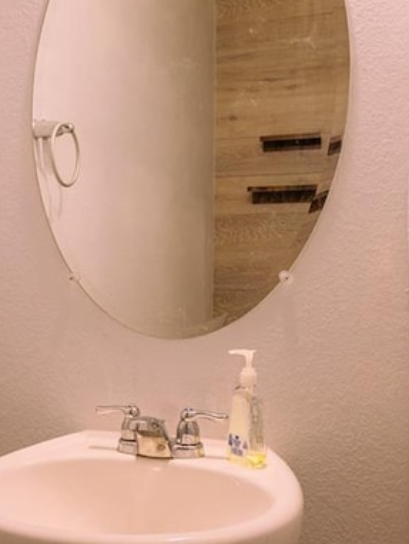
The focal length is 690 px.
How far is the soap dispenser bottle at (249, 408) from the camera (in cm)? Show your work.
Edge pixels: (247, 349), (246, 466)
Physical size ≈ 18.7 cm
Size in the image = √((247 - 246)² + (466 - 349)²) = 117 px
Depth = focal length × physical size / size in the image = 690 × 18.7 / 117 = 110.3 cm
